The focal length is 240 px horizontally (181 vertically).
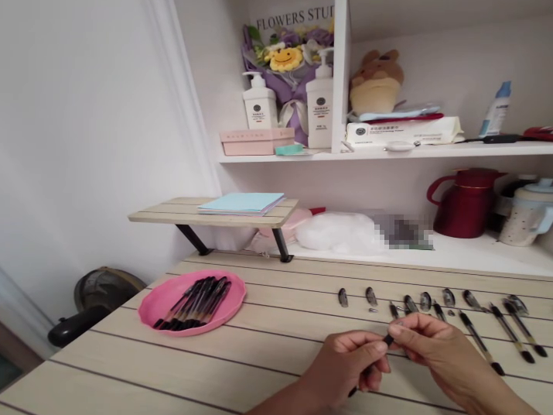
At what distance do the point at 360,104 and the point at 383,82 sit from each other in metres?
0.08

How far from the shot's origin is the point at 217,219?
46.7 cm

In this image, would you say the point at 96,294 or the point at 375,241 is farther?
the point at 96,294

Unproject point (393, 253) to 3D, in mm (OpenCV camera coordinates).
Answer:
(320, 170, 653)

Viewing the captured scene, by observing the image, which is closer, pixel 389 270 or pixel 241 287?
pixel 241 287

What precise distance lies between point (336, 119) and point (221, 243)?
51.5 centimetres

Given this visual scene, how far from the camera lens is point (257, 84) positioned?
700mm

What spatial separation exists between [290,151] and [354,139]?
0.23 meters

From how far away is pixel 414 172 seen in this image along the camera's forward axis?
905 mm

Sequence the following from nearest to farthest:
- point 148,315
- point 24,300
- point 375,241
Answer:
1. point 148,315
2. point 375,241
3. point 24,300

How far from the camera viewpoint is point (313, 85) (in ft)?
2.03

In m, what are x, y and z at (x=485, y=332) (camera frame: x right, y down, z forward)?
(0.334, 0.264, 0.364)

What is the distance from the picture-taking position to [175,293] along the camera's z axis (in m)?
0.50

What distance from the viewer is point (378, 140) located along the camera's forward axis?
67.1cm

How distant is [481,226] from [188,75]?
0.94 m

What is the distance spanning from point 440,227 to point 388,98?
0.53m

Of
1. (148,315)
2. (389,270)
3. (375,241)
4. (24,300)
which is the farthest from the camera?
(24,300)

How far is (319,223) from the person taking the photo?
739mm

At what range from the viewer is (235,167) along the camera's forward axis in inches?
38.70

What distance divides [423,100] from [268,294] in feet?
2.67

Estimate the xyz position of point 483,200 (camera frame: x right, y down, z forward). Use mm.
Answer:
(611, -25, 708)

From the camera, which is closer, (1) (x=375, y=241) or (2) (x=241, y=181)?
(1) (x=375, y=241)

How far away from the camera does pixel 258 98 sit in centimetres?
70.5
